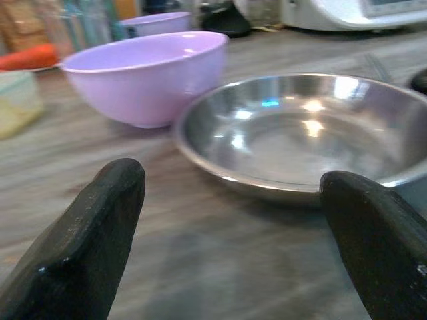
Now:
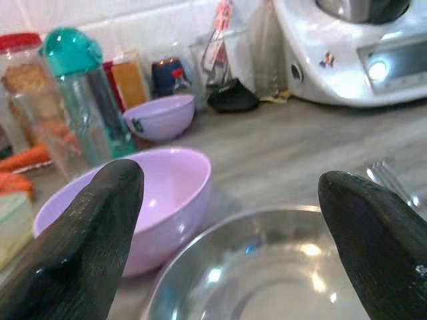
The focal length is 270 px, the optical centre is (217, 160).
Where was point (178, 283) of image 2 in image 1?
[197, 118]
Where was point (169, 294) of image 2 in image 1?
[191, 122]
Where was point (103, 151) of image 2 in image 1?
[104, 41]
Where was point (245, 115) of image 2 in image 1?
[237, 39]
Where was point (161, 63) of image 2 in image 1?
out of view
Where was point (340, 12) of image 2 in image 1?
out of view
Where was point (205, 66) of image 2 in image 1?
out of view
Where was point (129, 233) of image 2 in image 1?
on the gripper
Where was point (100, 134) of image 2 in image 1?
[101, 23]
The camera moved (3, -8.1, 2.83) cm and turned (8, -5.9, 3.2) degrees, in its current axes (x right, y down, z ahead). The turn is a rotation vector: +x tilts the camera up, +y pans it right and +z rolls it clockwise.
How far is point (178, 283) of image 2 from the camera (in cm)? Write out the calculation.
Match in image 1: (197, 118)
Lens distortion: small
Without the rotation = (197, 118) rotated by (-8, 5.9, -3.2) degrees = (224, 156)
Shift in y = 156 - 283 = -127 px
Pixels from centre = 156 - 160 = -4 px
Depth = (focal length * move down - pixels from centre * move ahead) / shift = (270 * (-8.1) - (-4) * 2.83) / (-127) = (-2187 - (-11.32)) / (-127) = -2175.68 / (-127) = 17.1 cm
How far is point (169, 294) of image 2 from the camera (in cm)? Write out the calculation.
Match in image 1: (191, 122)
Lens distortion: small
Without the rotation = (191, 122) rotated by (-8, 5.9, -3.2) degrees = (218, 161)
Shift in y = 161 - 294 = -133 px
Pixels from centre = 161 - 160 = 1 px
Depth = (focal length * move down - pixels from centre * move ahead) / shift = (270 * (-8.1) - 1 * 2.83) / (-133) = (-2187 - 2.83) / (-133) = -2189.83 / (-133) = 16.5 cm
